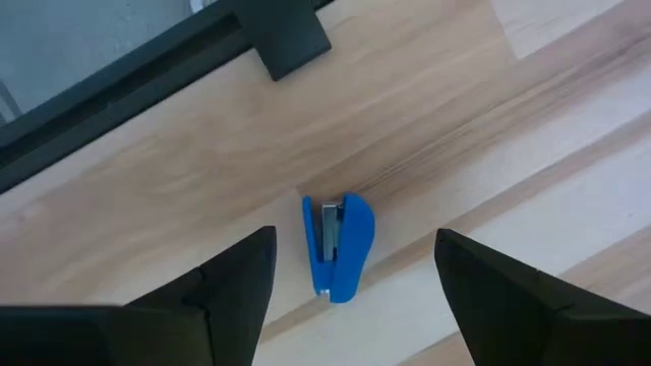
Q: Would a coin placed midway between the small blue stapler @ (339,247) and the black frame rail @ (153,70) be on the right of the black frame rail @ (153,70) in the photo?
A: yes
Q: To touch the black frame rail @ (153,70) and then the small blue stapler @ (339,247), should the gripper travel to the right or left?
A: right
